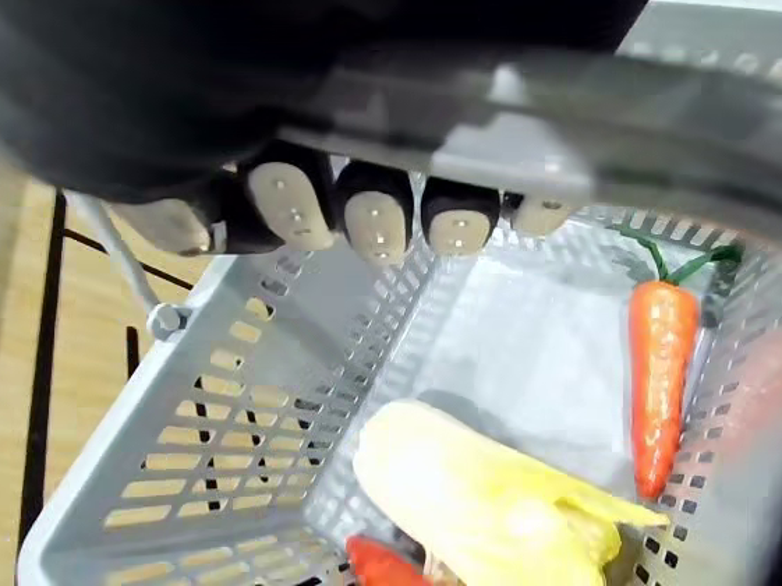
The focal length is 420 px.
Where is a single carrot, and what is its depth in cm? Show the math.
Location: (661, 363)
Opposite edges: (637, 483), (676, 269)
Size in pixels = sqrt((676 - 637)^2 + (483 - 269)^2) = 218 px
Physical size: about 13.2 cm
Distance = focal length * physical size / size in pixels = 420 * 13.2 / 218 = 25.4 cm
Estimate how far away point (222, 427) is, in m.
0.22
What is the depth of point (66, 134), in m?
0.05
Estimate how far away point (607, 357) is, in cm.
29.2
